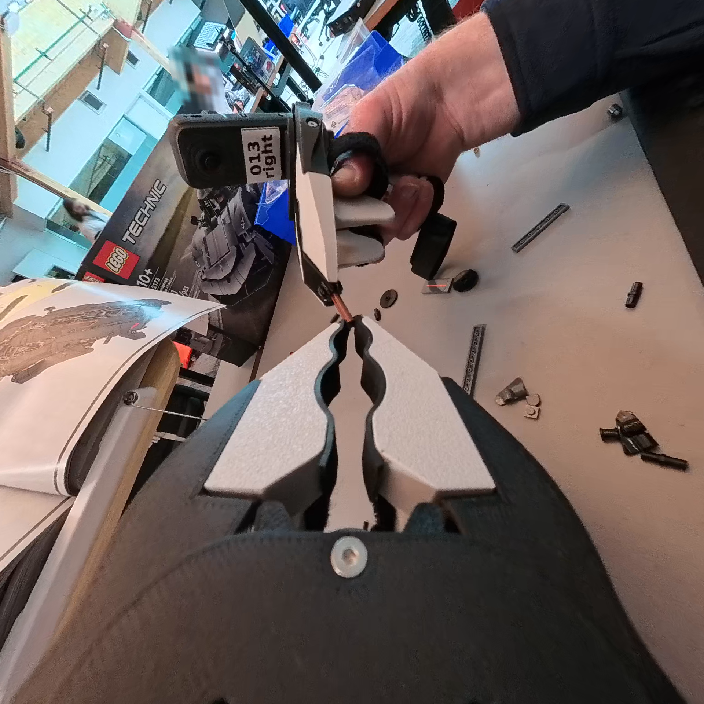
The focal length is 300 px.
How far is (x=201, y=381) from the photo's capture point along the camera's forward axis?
1926mm

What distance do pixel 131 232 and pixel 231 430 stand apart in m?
0.470

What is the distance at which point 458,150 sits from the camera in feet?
0.742

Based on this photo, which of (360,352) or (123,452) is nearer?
(360,352)

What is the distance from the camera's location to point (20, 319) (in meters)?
0.277

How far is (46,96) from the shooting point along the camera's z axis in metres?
4.676

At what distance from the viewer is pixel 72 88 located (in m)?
4.915

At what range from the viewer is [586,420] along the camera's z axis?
0.179 meters

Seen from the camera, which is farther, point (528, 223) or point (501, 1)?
point (528, 223)

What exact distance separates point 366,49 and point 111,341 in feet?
1.808

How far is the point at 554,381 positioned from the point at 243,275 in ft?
1.610

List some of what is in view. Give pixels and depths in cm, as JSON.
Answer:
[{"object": "grey beam", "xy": [473, 358], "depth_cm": 24.0}, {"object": "open instruction booklet", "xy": [76, 343], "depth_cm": 26.0}, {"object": "reddish-brown axle", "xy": [342, 309], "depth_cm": 15.2}, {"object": "grey table", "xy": [571, 343], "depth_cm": 20.1}]

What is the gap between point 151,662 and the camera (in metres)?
0.039

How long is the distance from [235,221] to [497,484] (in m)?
0.587

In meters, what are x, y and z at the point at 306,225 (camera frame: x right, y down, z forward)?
(-0.025, -0.069, 0.161)

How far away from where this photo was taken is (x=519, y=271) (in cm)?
24.8

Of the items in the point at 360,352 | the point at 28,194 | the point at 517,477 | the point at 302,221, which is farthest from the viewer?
the point at 28,194

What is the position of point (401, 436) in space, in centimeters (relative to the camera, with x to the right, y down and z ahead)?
(1.3, 2.1, 7.5)
